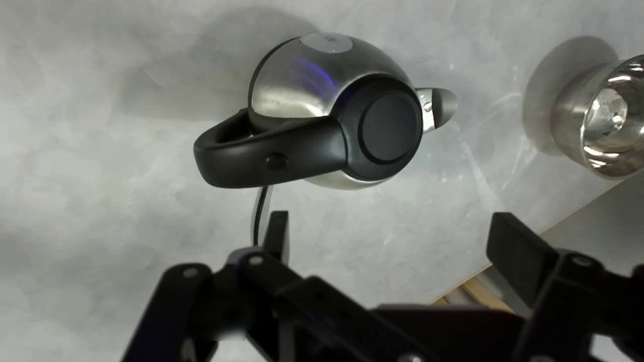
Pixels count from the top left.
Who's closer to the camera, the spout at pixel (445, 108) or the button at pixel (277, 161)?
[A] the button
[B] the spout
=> [A]
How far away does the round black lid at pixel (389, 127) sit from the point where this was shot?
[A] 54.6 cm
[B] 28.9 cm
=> [B]
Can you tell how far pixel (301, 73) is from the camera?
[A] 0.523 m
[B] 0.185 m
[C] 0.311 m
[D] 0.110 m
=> [C]
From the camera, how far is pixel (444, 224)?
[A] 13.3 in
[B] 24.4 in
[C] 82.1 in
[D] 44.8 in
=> [B]
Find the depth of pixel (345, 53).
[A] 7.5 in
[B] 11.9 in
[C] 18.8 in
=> [B]
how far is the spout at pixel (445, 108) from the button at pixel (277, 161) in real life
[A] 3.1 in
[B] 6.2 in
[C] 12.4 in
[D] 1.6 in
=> [B]
